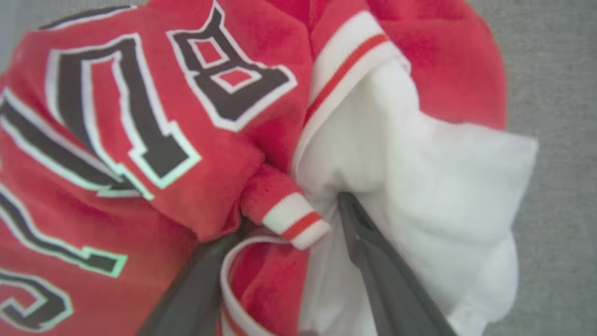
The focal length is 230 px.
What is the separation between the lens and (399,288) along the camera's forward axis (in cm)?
6.2

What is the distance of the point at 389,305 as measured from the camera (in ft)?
0.198

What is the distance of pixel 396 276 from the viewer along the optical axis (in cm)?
6.5
